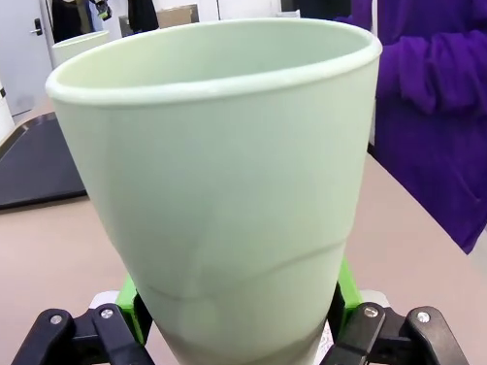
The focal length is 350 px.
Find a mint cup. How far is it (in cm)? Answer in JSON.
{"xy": [217, 135], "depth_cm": 5.5}
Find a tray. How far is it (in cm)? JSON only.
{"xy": [30, 171], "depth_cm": 44.4}
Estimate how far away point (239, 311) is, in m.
0.082
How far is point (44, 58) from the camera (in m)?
3.630
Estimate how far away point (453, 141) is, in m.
0.441
